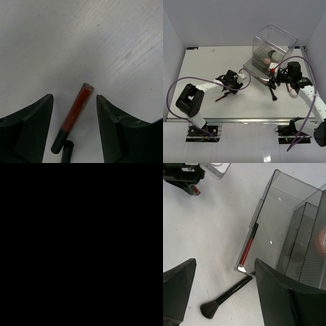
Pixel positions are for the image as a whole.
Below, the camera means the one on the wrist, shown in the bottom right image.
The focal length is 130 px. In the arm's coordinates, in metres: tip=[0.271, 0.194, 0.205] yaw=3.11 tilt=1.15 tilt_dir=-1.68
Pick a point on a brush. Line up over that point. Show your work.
Brush: at (225, 296)
Spot straight below the gripper: (215, 272)
Error right in the picture ≈ 0.026 m
Error up in the picture ≈ -0.055 m
Picture right, in the arm's axes = (cos(yaw), sin(yaw)) = (cos(3.11), sin(3.11)) = (-1.000, 0.032)
Picture up, in the arm's axes = (-sin(yaw), cos(yaw)) = (-0.032, -1.000)
Move = error right · picture right + error up · picture up = 0.026 · (-1.000, 0.032) + (-0.055) · (-0.032, -1.000) = (-0.024, 0.056) m
Target = tip + move = (0.271, 0.194) + (-0.024, 0.056) = (0.247, 0.250) m
Distance to move = √((-0.024)² + 0.056²) = 0.061 m
Lined up already (within 0.02 m)? 0.061 ≥ 0.02, so no
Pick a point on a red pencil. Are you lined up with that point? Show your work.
Red pencil: at (248, 247)
Spot straight below the gripper: (215, 272)
Error right in the picture ≈ 0.065 m
Error up in the picture ≈ 0.051 m
Picture right, in the arm's axes = (cos(yaw), sin(yaw)) = (cos(3.11), sin(3.11)) = (-1.000, 0.032)
Picture up, in the arm's axes = (-sin(yaw), cos(yaw)) = (-0.032, -1.000)
Move = error right · picture right + error up · picture up = 0.065 · (-1.000, 0.032) + 0.051 · (-0.032, -1.000) = (-0.067, -0.049) m
Target = tip + move = (0.271, 0.194) + (-0.067, -0.049) = (0.204, 0.145) m
Distance to move = √((-0.067)² + (-0.049)²) = 0.083 m
Lined up (within 0.02 m)? 0.083 ≥ 0.02, so no
